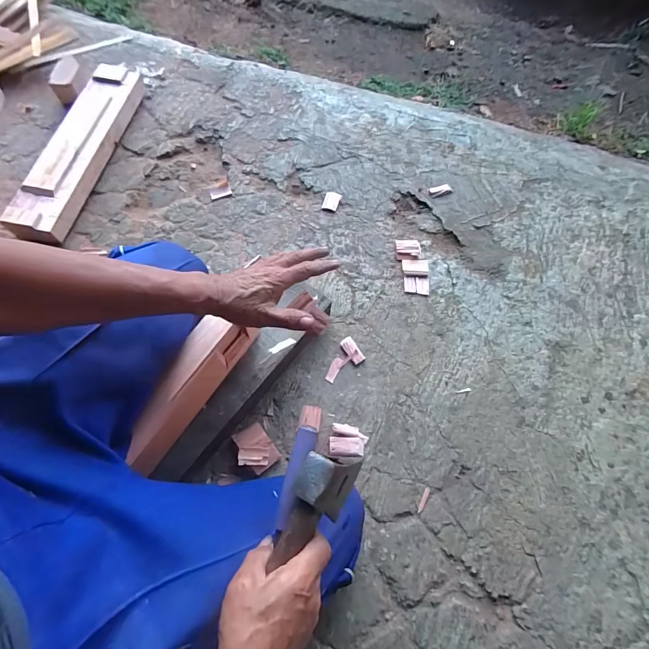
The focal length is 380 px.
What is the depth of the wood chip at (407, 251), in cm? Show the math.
Opposite edges: (395, 250), (421, 250)
Actual size ~ 5.5 cm
Size in the image = 421 - 395 = 26 px
Distance = focal length * actual size / size in the image = 380 * 5.5 / 26 = 80.4 cm
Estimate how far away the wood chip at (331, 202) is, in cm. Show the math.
Opposite edges: (334, 192), (328, 210)
Actual size ~ 4.5 cm
Size in the image = sqrt((334 - 328)**2 + (210 - 192)**2) = 19 px
Distance = focal length * actual size / size in the image = 380 * 4.5 / 19 = 90.0 cm
